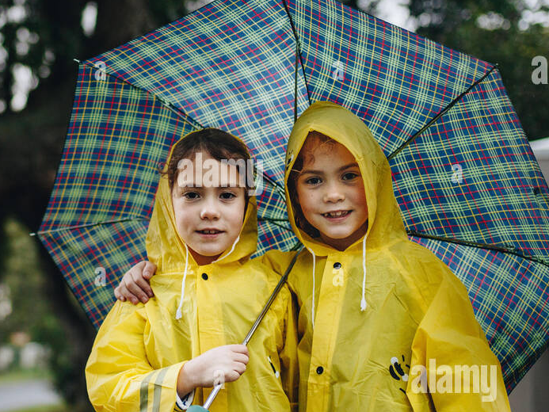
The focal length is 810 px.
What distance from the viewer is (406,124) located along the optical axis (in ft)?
10.3

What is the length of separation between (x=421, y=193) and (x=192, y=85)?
1.01 meters

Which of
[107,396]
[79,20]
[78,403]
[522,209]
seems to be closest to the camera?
[107,396]

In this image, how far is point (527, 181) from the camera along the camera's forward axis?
3075mm

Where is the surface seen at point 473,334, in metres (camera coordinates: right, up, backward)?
(0.64, -0.41, -2.65)

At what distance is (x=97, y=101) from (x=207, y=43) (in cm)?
53

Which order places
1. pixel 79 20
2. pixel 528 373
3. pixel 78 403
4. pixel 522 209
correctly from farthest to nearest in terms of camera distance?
pixel 78 403 → pixel 79 20 → pixel 528 373 → pixel 522 209

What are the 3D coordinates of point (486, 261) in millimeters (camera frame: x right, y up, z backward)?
(815, -213, -3190)

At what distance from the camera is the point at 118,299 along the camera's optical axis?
2.81 metres

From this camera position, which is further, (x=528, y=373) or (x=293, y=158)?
(x=528, y=373)

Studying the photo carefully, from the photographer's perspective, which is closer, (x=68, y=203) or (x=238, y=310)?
(x=238, y=310)

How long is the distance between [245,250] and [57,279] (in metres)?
14.2

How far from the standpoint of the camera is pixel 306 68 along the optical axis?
10.2ft

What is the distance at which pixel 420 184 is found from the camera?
3212 mm

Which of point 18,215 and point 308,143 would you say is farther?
point 18,215

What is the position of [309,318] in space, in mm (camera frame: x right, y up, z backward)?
(116, -379, -2722)

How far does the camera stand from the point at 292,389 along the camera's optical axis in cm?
271

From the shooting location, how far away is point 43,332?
23442mm

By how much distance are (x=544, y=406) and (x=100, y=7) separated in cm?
636

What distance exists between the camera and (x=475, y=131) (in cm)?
311

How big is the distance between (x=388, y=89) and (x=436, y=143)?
281 millimetres

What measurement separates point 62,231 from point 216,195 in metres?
1.03

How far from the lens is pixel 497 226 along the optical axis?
10.3 ft
